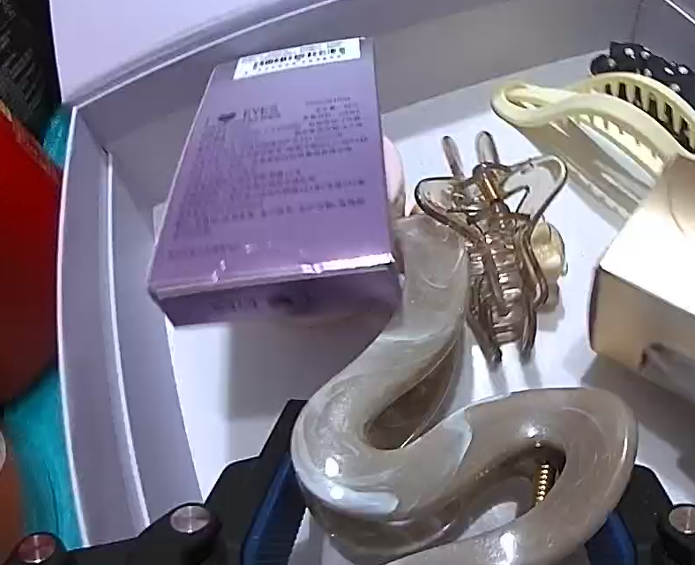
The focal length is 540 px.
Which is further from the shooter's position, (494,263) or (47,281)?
(47,281)

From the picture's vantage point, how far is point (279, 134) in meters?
0.125

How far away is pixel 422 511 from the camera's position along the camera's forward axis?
8.7 cm

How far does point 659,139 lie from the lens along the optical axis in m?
0.128

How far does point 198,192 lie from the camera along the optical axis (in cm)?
11.7

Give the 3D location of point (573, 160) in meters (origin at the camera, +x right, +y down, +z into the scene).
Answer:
(0.075, -0.041, 0.166)

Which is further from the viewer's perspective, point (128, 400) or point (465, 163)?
point (465, 163)

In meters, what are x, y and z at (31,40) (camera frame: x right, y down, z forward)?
(-0.155, -0.111, 0.207)

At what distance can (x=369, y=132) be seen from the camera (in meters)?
0.120

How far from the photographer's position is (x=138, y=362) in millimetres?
139

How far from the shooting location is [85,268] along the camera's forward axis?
129mm

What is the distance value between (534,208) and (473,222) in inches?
0.91

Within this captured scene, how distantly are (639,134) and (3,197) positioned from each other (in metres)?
0.191

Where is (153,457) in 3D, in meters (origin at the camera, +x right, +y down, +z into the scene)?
(-0.049, 0.043, 0.124)

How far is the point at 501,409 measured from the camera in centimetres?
9.5

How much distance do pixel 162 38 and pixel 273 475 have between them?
13.1 centimetres

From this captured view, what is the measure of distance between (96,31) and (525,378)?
17.0 centimetres

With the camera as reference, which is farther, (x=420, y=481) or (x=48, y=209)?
(x=48, y=209)

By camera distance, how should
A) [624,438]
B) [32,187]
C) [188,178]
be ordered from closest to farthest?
1. [624,438]
2. [188,178]
3. [32,187]

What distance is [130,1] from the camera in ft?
0.491

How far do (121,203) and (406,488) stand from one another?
0.431 ft

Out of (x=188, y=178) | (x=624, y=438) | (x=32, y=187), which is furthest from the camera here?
(x=32, y=187)

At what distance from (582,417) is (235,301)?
0.224 feet
